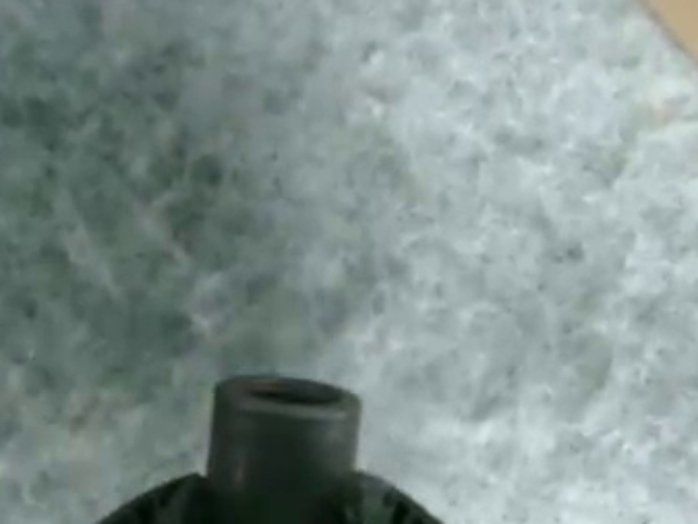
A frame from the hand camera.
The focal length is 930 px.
the black sleeve at (280, 431) depth from viewpoint - 11.1cm.
camera depth of the point at (92, 425) - 15.4cm.
the point at (467, 210) observed depth - 16.9cm.
depth of the point at (133, 154) - 16.3cm.
